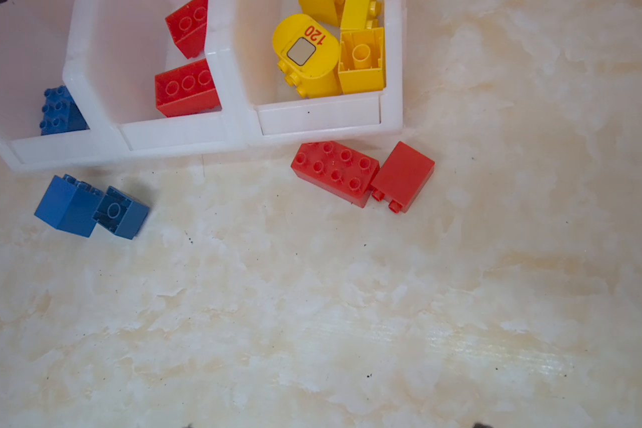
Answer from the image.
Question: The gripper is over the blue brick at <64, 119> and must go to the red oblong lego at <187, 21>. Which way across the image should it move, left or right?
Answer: right

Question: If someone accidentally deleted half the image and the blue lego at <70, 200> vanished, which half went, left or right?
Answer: left

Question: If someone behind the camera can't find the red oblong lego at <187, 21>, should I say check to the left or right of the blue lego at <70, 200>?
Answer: right

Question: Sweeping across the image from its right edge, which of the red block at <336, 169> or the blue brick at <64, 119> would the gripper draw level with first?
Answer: the red block

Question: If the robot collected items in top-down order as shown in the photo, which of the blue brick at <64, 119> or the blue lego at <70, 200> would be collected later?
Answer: the blue lego

